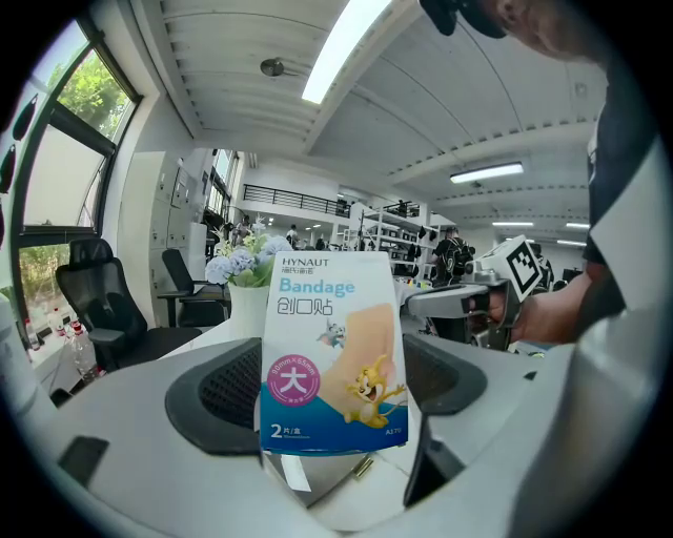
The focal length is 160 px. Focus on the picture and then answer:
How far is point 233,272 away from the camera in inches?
8.45

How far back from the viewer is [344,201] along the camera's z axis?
541.7 centimetres

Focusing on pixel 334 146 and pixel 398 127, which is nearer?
pixel 398 127

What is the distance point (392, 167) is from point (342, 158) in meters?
1.06

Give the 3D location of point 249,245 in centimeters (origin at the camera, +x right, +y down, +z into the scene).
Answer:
(-14.4, -3.2, 24.7)

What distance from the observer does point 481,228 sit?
439.9cm

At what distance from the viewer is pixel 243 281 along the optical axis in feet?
0.76

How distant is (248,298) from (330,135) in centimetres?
280.6

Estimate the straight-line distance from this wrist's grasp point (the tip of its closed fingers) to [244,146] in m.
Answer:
3.21

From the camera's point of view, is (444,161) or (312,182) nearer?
(444,161)

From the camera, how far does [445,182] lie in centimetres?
293.5

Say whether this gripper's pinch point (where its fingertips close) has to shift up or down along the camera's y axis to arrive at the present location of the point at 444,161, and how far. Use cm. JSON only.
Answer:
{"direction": "up", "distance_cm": 177.5}

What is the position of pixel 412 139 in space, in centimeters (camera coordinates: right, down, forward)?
(118.0, -191.8, 190.4)

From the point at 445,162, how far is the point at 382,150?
109.3 centimetres

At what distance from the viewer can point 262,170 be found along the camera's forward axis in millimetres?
4917

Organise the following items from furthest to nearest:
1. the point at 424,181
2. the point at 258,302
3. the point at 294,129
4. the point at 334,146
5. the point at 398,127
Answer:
1. the point at 424,181
2. the point at 334,146
3. the point at 294,129
4. the point at 398,127
5. the point at 258,302

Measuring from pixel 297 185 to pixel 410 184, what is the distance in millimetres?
3711

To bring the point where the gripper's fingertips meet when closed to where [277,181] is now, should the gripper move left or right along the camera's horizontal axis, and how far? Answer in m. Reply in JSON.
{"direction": "left", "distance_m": 2.060}

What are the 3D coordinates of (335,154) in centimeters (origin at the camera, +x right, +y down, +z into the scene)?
(1.1, -208.4, 266.0)

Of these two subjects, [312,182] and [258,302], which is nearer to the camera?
[258,302]

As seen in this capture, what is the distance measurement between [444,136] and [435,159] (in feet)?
1.93

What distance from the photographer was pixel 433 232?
11.195 ft

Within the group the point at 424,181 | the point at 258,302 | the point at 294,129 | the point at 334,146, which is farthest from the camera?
the point at 424,181

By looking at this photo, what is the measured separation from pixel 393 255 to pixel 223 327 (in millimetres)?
3352

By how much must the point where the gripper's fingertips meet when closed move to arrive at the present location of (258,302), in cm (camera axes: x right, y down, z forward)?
(-14.4, 1.3, 14.9)

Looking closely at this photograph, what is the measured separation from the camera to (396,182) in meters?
3.12

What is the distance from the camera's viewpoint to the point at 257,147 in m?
2.14
